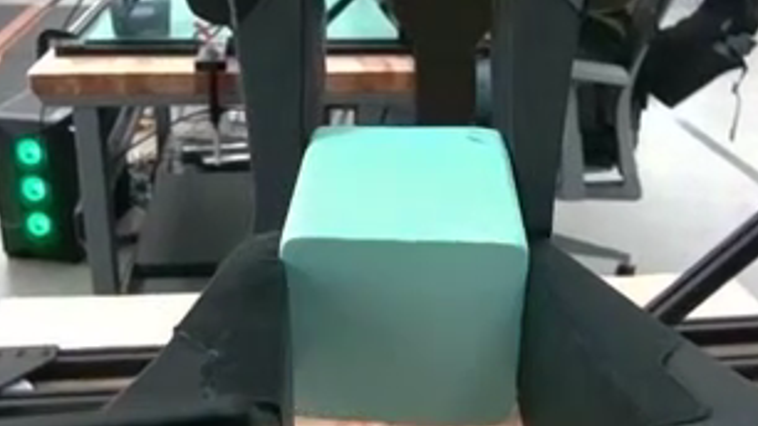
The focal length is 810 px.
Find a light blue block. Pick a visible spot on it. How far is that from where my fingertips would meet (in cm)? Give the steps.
Where the fingertips would meet: at (436, 286), depth ≈ 11.0 cm
Light blue block: at (402, 241), depth ≈ 9.5 cm
Ahead = object depth - fingertip depth = 9.5 - 11.0 = -1.5 cm
Right of the fingertips ≈ -0.5 cm
Down from the fingertips ≈ -0.8 cm
Straight-line distance = √(ahead² + right² + down²) = √((-1.5)² + (-0.5)² + (-0.8)²) = 1.8 cm
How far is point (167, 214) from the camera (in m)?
2.326
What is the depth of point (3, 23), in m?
5.590
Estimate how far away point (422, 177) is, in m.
0.108
